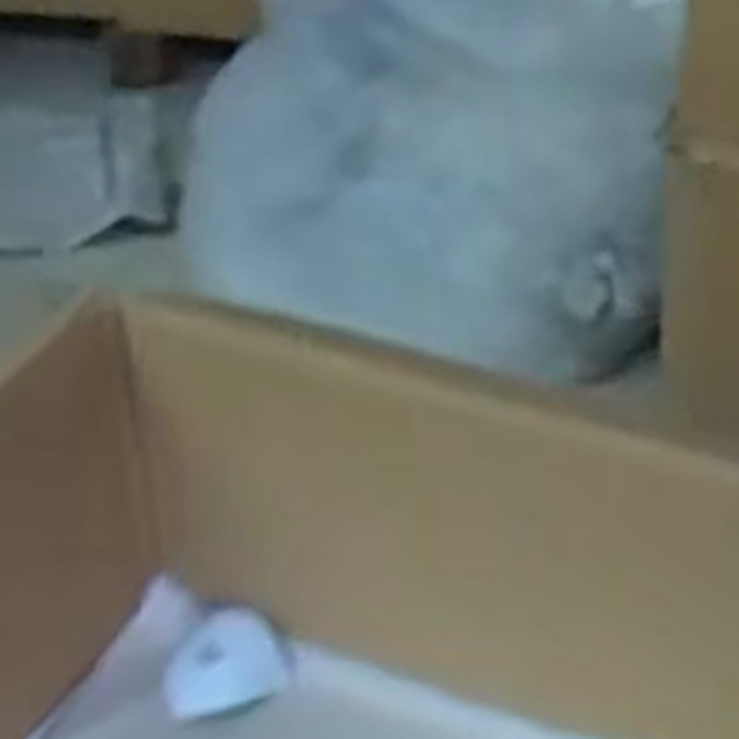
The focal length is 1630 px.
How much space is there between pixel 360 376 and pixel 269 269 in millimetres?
871

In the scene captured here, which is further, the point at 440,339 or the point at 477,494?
the point at 440,339

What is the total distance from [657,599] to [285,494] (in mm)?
182

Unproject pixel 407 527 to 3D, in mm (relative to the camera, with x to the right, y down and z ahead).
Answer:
(18, 71, 744)

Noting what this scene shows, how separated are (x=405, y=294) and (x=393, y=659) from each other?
0.789 m

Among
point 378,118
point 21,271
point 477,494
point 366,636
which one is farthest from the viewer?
point 21,271

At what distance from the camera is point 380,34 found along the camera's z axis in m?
1.565

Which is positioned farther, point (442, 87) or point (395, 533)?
point (442, 87)

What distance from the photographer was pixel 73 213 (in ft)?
6.854

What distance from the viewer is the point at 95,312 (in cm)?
76.3

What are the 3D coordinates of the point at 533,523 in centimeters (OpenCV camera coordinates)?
(7.1, 6.6, 70.8)

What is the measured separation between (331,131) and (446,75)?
0.149 meters

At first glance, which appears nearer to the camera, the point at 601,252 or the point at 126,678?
the point at 126,678

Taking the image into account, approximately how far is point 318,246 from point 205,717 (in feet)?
2.629

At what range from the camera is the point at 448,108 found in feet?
4.957

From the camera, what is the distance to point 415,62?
1.577 m

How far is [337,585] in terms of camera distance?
789 millimetres

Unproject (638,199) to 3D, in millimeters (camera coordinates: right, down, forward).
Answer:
(259, -164, 1544)

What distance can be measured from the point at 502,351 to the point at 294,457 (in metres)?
0.847

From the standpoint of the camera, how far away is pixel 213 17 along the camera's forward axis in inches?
82.08

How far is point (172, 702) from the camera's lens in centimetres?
81.7

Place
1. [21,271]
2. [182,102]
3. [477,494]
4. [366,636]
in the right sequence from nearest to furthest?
[477,494], [366,636], [21,271], [182,102]

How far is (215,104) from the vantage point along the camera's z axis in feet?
5.438
